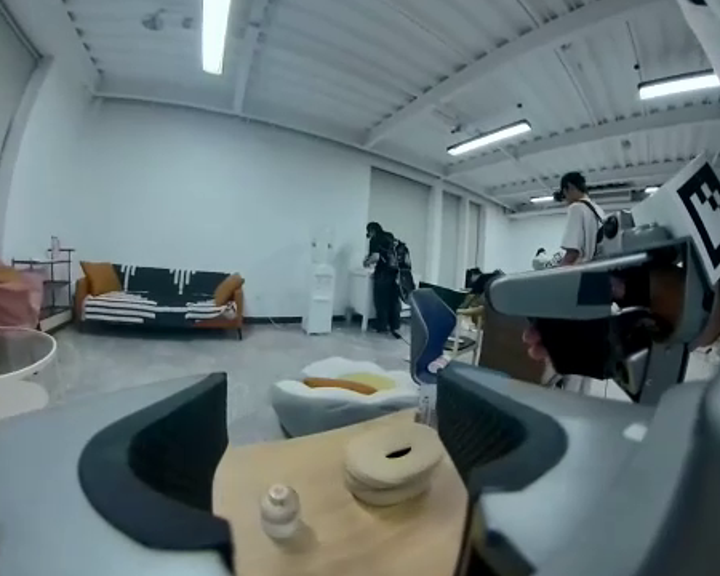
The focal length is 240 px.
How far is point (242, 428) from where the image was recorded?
1200mm

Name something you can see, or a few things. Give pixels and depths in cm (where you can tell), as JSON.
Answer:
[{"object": "round box", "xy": [394, 463], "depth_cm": 45.6}, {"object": "jar", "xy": [279, 508]}]

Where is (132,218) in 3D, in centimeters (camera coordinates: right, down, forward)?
(-271.0, -76.3, 210.3)

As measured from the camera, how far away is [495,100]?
2213mm

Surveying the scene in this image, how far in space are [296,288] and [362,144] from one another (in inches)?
97.05

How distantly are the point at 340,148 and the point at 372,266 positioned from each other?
1981 millimetres

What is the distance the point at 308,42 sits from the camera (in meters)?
1.559

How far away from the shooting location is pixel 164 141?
212.8 centimetres

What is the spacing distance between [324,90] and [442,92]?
1394mm

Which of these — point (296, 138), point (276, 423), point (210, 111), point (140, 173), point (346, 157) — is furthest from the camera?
point (346, 157)

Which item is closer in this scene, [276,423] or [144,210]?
[276,423]

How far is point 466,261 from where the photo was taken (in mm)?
5430

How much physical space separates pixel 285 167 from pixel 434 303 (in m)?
2.863

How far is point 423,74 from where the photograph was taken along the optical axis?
1.969 m

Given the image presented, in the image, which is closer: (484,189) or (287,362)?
(287,362)

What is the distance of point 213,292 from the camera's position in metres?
2.695

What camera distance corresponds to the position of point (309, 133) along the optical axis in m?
3.146

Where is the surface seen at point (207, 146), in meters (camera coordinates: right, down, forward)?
(-1.964, -1.797, 2.440)
